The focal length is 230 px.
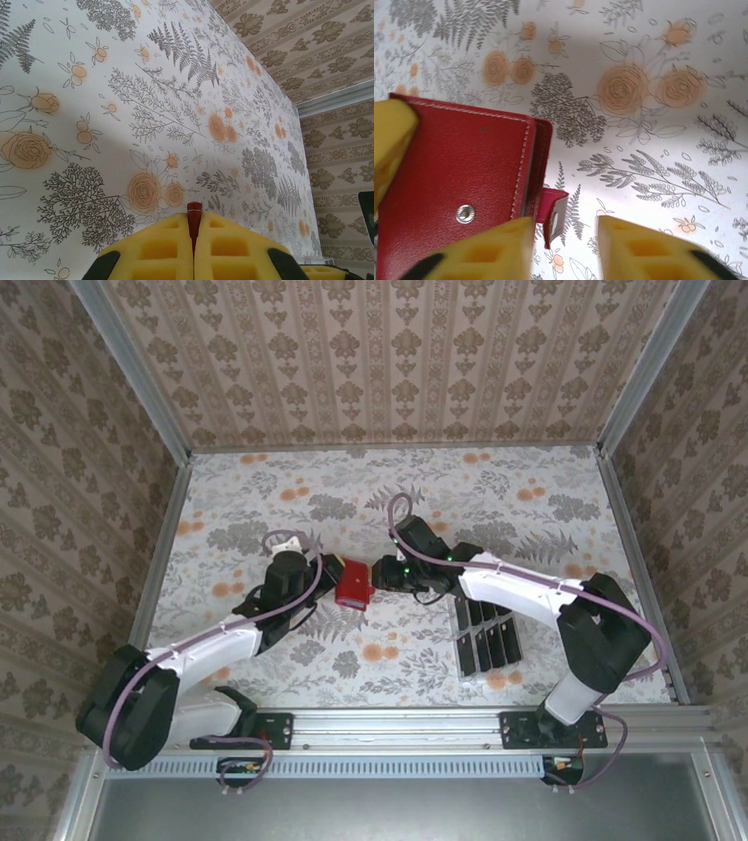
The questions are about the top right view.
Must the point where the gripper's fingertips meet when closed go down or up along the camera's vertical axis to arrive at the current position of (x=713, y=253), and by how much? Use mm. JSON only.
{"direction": "down", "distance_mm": 41}

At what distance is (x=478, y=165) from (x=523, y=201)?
0.028 metres

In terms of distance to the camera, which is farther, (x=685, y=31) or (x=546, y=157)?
(x=685, y=31)

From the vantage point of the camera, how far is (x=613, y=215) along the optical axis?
0.186 metres

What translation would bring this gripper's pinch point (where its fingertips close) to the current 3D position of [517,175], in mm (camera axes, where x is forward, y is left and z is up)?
(16, 23, 18)

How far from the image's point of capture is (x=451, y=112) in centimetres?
11.2

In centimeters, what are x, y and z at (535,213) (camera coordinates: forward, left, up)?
(12.4, 1.5, -4.0)

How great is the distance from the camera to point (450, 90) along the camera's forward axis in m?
0.296

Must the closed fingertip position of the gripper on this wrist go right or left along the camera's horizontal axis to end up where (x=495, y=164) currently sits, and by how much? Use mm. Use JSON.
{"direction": "left", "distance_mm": 34}

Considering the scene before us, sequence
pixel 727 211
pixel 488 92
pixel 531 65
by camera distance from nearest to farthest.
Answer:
pixel 727 211, pixel 531 65, pixel 488 92

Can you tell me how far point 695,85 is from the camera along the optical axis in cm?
15.5

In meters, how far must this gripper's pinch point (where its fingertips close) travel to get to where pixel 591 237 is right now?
0.117

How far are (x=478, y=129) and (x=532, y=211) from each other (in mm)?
51

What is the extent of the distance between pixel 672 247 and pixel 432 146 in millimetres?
111

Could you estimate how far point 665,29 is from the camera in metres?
0.164

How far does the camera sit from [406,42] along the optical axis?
35.3cm

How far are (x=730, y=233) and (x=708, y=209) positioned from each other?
0.019 meters

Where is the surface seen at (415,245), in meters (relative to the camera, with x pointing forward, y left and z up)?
(0.113, 0.074, -0.053)

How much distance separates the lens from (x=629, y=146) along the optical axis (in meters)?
0.179

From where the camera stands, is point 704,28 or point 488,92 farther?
point 488,92

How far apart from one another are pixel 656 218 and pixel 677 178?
1.36 inches

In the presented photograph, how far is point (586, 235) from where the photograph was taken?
7.84 inches

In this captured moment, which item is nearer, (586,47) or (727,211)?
(727,211)

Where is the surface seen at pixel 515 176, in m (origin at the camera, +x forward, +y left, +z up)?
(0.109, 0.023, -0.018)

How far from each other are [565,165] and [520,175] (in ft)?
0.337

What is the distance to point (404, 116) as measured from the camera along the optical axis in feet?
0.349

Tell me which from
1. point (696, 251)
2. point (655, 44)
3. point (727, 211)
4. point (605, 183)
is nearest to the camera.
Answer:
point (696, 251)
